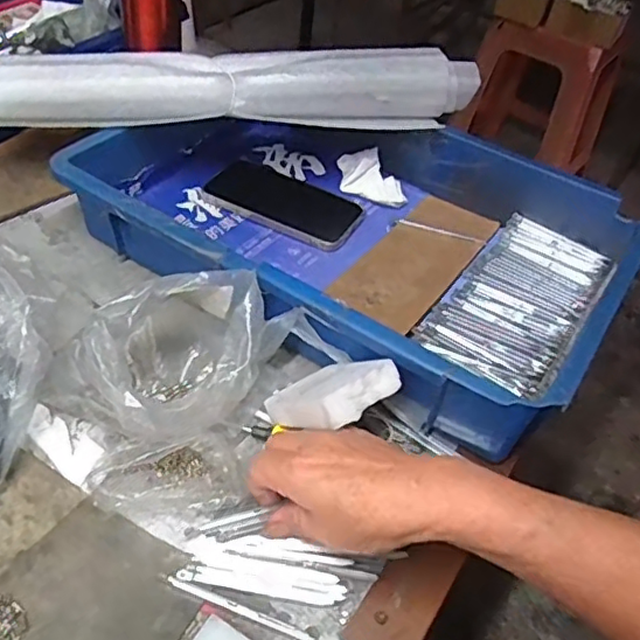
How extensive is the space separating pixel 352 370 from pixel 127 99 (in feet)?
0.997

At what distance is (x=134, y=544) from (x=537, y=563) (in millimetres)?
227

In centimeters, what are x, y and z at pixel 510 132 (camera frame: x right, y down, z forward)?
(52.3, -51.3, 180.5)

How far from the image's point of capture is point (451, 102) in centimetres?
58.9

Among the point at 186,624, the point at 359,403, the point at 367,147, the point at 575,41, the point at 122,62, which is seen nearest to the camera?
the point at 186,624

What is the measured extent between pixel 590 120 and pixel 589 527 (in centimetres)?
156.5

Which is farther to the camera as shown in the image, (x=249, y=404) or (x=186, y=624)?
(x=249, y=404)

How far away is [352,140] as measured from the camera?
26.14 inches

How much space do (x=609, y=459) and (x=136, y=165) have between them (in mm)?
1003

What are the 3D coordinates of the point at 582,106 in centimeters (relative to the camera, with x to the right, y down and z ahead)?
(61.1, -49.6, 154.0)

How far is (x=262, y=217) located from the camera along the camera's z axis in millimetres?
599

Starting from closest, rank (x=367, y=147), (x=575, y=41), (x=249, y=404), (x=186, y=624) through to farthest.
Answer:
(x=186, y=624), (x=249, y=404), (x=367, y=147), (x=575, y=41)

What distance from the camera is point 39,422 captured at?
433 millimetres

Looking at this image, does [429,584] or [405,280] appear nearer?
[429,584]

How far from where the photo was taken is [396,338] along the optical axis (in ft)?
1.345

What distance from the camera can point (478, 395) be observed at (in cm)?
39.5

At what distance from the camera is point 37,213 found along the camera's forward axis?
0.580 meters

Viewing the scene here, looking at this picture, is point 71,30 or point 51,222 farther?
point 71,30

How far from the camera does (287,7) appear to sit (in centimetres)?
179.9

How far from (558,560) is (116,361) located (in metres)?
0.266

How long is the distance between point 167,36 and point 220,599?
1.760 ft

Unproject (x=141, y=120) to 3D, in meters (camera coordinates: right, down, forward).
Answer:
(-0.151, -0.168, 0.553)

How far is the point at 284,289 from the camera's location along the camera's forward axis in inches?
17.27
